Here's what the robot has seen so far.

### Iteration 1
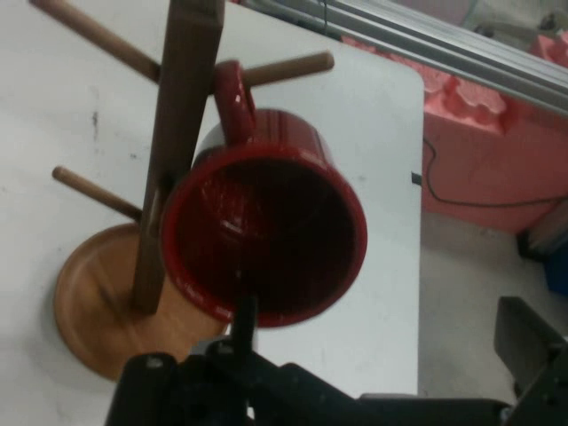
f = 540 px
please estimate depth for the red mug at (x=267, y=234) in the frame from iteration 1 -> ~341 mm

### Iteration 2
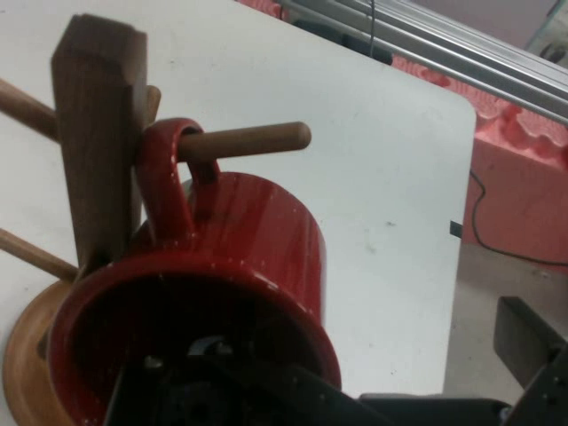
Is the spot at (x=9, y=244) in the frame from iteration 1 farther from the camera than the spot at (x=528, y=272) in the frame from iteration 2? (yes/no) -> no
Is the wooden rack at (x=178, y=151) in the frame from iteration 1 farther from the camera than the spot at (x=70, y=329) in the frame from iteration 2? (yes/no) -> yes

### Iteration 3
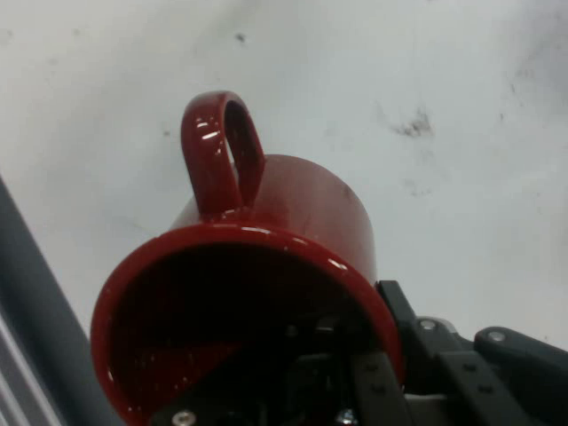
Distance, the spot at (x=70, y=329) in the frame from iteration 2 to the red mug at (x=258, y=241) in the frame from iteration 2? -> ~69 mm
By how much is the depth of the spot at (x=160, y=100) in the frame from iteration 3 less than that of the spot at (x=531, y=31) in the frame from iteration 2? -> 673 mm
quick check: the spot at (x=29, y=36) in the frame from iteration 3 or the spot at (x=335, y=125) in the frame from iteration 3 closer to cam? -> the spot at (x=335, y=125) in the frame from iteration 3
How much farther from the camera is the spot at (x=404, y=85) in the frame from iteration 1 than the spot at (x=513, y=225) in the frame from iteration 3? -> 469 mm
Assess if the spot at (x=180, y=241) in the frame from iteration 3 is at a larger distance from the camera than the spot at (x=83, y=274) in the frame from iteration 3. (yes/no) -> no
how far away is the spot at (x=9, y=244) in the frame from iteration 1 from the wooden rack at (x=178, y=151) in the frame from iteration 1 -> ~273 mm
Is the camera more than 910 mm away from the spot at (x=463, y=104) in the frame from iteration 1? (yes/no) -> yes
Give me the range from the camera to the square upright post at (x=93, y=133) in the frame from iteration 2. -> ~167 mm
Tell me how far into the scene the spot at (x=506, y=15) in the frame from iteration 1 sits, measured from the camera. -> ~2246 mm
